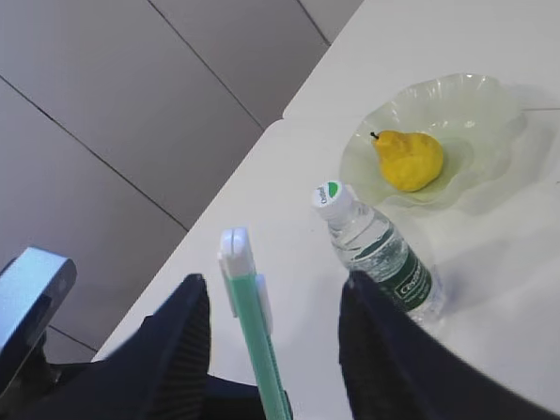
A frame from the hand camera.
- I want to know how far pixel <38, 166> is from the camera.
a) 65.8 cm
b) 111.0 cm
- b
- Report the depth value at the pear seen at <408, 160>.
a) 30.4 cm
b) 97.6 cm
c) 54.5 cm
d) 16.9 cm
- c
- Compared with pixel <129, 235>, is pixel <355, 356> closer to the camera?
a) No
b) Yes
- b
